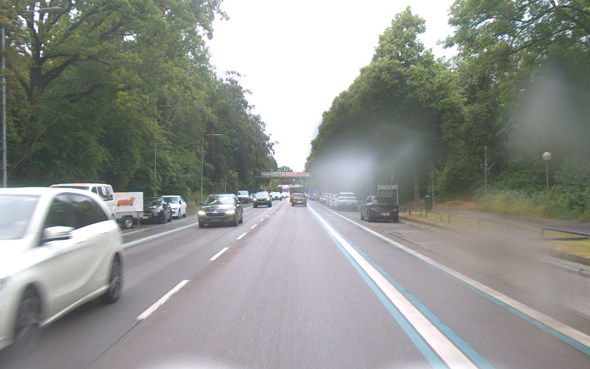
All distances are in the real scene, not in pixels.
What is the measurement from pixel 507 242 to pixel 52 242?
1424 cm

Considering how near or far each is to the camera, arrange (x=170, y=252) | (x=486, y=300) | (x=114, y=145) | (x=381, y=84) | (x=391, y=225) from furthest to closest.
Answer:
(x=114, y=145) > (x=381, y=84) > (x=391, y=225) > (x=170, y=252) > (x=486, y=300)

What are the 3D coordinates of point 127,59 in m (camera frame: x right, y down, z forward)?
(-7.81, -5.55, 27.19)

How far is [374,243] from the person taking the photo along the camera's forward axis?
1801 cm

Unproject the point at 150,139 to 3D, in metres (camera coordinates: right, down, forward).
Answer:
(-10.61, -3.16, 42.82)

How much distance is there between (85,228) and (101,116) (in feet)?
86.9

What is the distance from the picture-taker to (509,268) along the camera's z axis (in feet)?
40.0

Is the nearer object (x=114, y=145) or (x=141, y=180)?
(x=114, y=145)

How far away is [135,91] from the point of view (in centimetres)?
2757

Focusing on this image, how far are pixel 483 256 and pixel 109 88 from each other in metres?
21.0

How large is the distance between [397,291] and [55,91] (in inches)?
1151

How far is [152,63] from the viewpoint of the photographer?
28.6 metres

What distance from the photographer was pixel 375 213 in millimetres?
31415

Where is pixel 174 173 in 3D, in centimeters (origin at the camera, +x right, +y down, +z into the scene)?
(-1015, -86, 4869)

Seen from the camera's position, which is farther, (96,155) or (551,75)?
(96,155)

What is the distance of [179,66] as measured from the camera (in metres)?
33.7

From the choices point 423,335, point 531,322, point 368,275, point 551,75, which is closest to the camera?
point 423,335

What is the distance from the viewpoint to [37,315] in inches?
222

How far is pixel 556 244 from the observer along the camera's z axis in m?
14.4

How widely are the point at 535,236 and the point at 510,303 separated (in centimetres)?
1022

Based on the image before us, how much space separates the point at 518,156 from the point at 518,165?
36.6 inches

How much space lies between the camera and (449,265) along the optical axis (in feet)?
41.9

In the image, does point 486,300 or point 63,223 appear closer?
point 63,223
